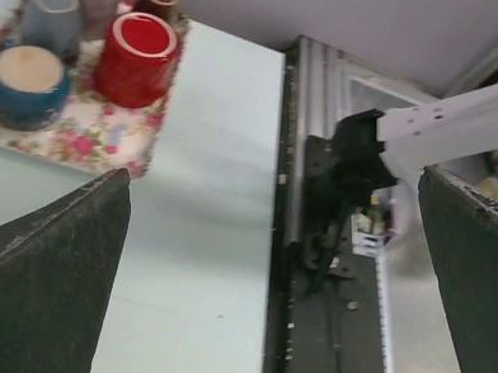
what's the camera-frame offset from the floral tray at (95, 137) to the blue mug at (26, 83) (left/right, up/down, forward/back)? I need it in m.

left: 0.046 meters, up: 0.058 meters, back: 0.069 meters

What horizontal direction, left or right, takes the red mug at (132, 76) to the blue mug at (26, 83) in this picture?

left

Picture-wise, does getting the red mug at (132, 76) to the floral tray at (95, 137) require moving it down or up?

down

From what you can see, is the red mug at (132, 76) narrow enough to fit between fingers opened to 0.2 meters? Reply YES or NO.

YES

